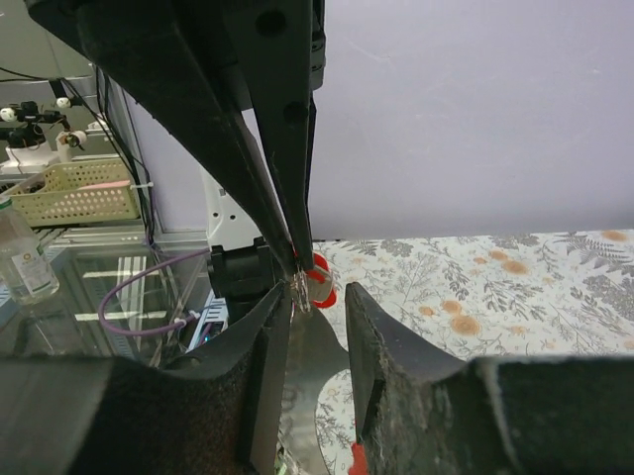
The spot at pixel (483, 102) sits 683 mm from the camera.
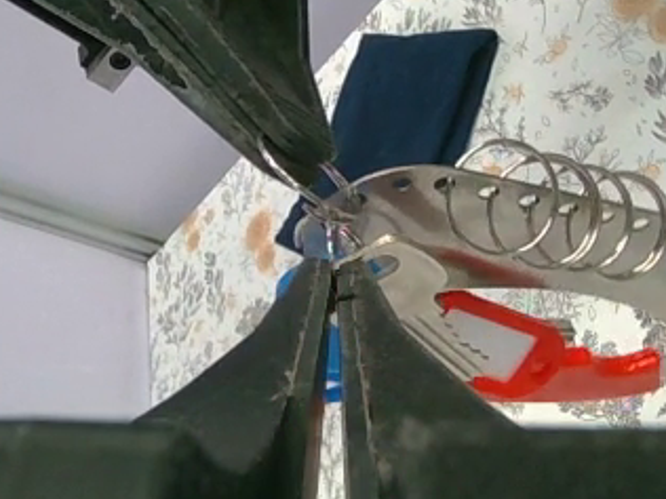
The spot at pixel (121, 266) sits 1064 mm from the camera.
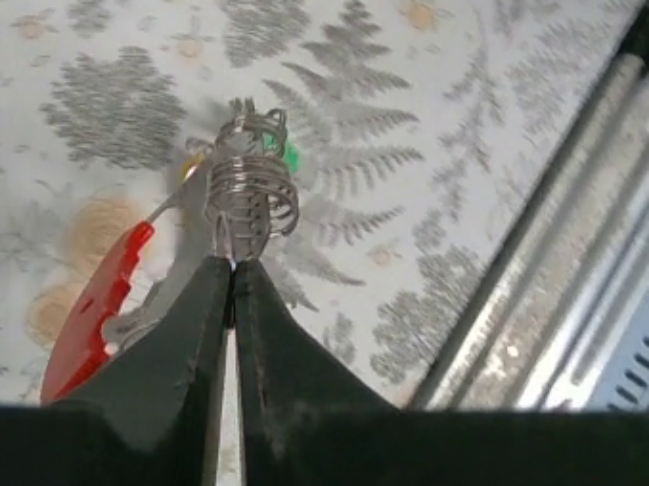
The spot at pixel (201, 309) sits 112 mm from the camera.
